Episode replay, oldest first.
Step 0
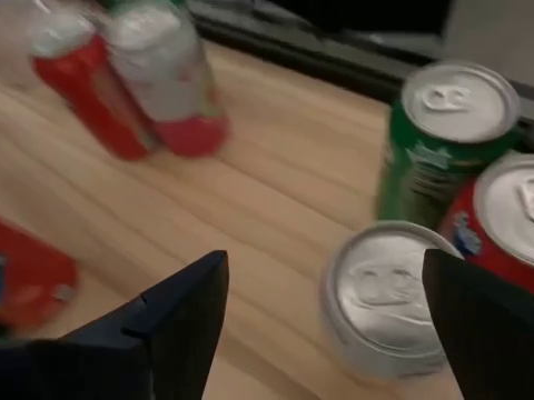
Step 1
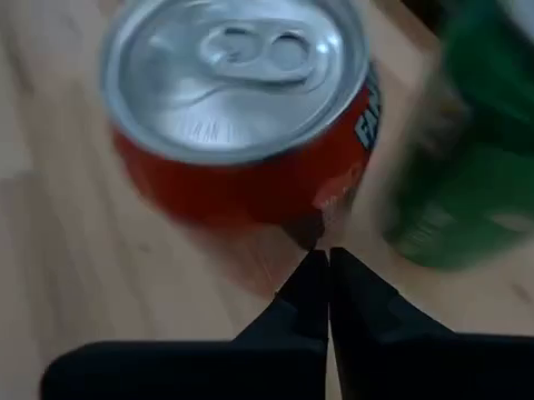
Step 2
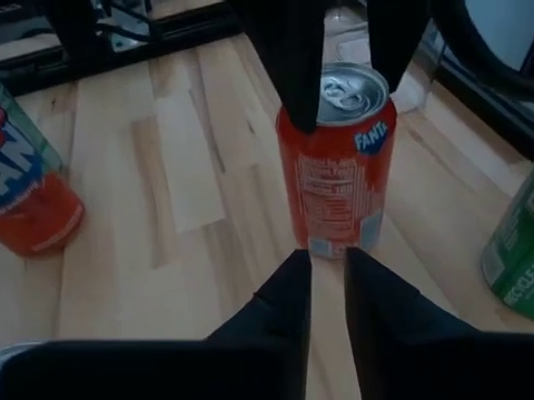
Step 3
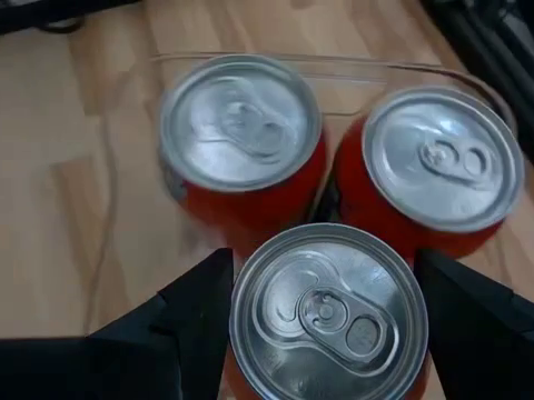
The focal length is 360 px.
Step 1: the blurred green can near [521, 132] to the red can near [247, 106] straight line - 6 centimeters.
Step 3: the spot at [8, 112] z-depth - 27 centimeters.
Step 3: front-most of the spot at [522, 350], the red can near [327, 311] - The spot at [522, 350].
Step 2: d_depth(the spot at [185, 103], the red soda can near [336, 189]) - 22 centimeters.
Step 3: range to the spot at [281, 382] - 8 centimeters.
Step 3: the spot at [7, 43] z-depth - 30 centimeters.
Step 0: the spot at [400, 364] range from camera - 13 centimeters.
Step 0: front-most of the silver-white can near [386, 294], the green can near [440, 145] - The silver-white can.
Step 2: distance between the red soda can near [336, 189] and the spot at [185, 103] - 28 centimeters.
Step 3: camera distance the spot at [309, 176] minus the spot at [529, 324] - 5 centimeters.
